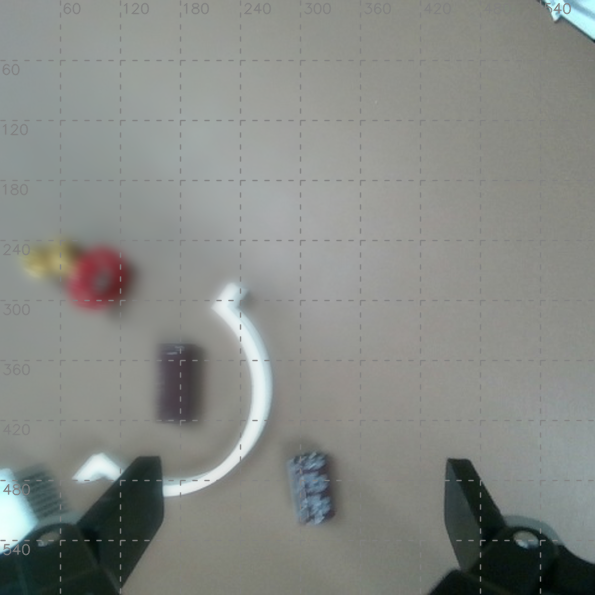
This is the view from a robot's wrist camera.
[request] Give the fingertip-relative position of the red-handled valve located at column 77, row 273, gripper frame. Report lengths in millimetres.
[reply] Left: 182 millimeters; up: 67 millimeters; forward: 199 millimeters
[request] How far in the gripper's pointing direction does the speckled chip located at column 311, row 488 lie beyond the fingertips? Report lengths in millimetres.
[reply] Approx. 181 millimeters
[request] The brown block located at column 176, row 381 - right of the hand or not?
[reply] No
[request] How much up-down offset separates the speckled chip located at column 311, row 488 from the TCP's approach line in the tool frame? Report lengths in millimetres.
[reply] Down: 91 millimeters
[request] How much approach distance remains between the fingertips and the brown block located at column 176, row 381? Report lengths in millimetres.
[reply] Approx. 206 millimeters
